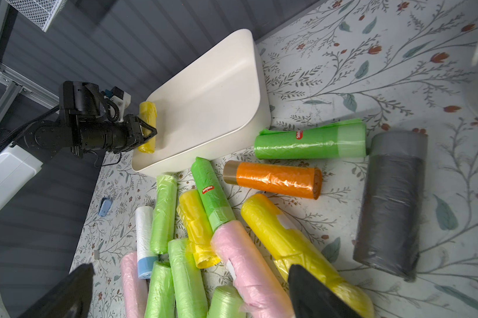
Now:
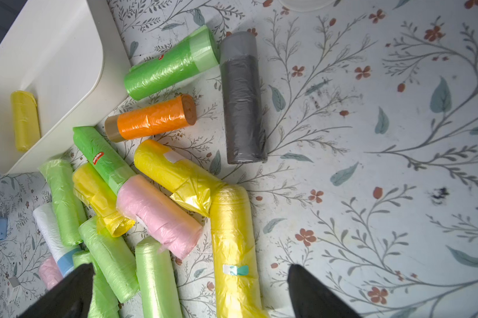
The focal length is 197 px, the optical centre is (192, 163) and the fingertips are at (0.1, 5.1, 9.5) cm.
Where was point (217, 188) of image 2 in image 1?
[335, 281]
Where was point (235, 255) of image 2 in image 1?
out of view
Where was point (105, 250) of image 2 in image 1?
[185, 275]
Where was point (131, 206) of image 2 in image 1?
[226, 248]
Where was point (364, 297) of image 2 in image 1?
out of view
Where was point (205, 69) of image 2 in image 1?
[348, 156]
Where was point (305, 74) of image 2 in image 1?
out of view
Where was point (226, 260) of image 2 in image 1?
out of view
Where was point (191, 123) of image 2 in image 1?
[315, 197]
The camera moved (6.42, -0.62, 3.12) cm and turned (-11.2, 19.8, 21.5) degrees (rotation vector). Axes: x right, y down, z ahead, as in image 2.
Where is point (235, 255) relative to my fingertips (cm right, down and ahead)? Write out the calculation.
Match in image 1: out of view, so can't triangulate
Estimated depth ≈ 22.0 cm
Right of the camera ≈ 4.9 cm
Down from the camera ≈ 9.6 cm
Offset = (right, down, depth) - fingertips = (4.9, 9.6, 22.0) - (0.1, 5.1, 9.5) = (4.8, 4.5, 12.5) cm
Between the fingers? no
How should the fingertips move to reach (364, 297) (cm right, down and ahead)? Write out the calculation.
Match in image 1: out of view, so can't triangulate
Estimated depth ≈ 20.7 cm
Right of the camera ≈ 18.2 cm
Down from the camera ≈ 13.1 cm
Offset = (right, down, depth) - fingertips = (18.2, 13.1, 20.7) - (0.1, 5.1, 9.5) = (18.1, 8.0, 11.2) cm
Between the fingers? no
